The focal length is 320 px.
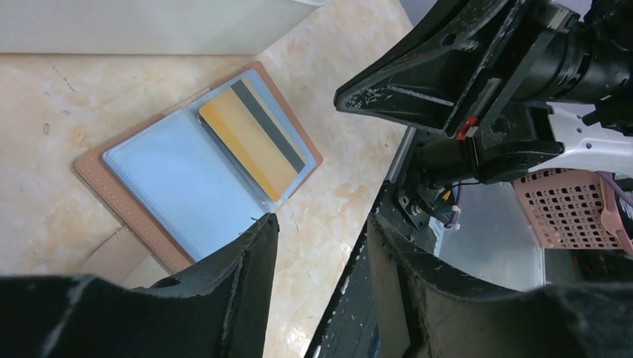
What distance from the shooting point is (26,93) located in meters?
0.160

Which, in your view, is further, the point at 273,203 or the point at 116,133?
the point at 273,203

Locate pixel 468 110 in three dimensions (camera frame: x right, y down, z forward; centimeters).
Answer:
(9.7, -4.6, 21.3)

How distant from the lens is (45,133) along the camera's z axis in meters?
0.162

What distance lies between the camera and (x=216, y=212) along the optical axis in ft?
0.686

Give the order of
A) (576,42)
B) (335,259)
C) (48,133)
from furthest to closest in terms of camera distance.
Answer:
(335,259) > (576,42) > (48,133)

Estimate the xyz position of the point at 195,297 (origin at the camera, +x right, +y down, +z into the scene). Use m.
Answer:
(-0.021, 0.019, 0.053)

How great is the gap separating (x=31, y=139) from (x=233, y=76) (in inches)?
5.38

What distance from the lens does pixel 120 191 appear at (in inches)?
7.02

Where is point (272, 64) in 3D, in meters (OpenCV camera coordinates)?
(-0.044, -0.103, 0.289)

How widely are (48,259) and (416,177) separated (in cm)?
36.3

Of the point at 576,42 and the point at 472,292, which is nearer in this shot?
the point at 472,292

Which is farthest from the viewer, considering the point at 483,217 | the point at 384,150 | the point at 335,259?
the point at 483,217

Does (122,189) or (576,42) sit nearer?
(122,189)

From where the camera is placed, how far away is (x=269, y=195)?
0.240m

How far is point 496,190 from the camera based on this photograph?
2.153 ft

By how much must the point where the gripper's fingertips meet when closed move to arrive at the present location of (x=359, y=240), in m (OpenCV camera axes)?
(0.037, 0.042, 0.172)

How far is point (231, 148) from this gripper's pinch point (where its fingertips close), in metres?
0.108

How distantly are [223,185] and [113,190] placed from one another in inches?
2.50

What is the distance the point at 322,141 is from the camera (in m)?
0.314

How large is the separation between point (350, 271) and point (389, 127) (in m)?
0.199

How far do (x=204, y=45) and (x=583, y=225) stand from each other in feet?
2.774

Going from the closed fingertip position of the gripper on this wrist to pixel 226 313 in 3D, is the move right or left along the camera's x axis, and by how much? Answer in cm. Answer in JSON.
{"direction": "left", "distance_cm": 2.0}

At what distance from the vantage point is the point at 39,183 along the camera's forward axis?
0.156 meters

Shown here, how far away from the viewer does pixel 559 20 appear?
0.545ft

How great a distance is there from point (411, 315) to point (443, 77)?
185 millimetres

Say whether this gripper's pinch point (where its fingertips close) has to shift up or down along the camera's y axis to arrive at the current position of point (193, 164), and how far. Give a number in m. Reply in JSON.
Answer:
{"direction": "up", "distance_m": 0.029}
